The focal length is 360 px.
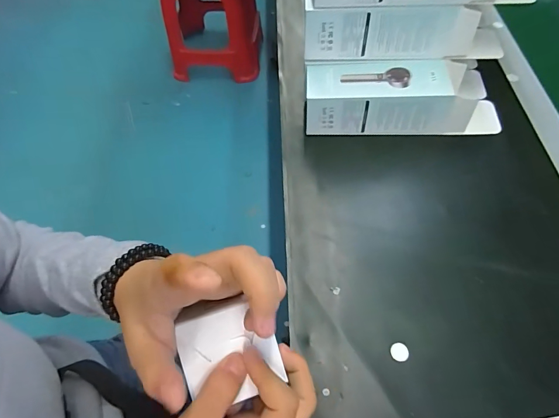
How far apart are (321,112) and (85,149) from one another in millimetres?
2119

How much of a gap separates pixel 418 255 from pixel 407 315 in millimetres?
64

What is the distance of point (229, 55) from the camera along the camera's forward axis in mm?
1527

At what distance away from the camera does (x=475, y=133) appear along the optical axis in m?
0.43

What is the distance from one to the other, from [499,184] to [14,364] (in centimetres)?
46.7

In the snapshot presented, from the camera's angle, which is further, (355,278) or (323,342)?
(355,278)

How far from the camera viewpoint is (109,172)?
221.4 cm

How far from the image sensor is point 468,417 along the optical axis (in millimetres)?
287

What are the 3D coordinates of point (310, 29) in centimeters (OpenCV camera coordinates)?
(3.5, -20.0, 40.2)

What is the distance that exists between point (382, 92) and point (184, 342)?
32.8cm

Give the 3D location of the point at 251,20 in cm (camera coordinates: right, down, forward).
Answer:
(-11.3, -77.3, 147.4)

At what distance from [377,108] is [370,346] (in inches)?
10.04

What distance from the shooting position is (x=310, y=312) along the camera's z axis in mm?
338

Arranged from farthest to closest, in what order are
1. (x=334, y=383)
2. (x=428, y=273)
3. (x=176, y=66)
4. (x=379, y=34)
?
1. (x=176, y=66)
2. (x=379, y=34)
3. (x=428, y=273)
4. (x=334, y=383)

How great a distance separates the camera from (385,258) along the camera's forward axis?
364 millimetres

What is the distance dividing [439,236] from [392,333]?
11.6 cm

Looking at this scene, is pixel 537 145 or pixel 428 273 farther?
pixel 537 145

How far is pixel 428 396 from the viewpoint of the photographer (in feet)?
0.98

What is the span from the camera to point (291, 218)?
39.0 cm

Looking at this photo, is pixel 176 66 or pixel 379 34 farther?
pixel 176 66

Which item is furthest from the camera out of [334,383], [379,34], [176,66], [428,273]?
[176,66]

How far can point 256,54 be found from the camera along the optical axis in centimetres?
156.3

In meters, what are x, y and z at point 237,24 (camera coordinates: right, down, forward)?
(-0.171, -0.756, 1.479)
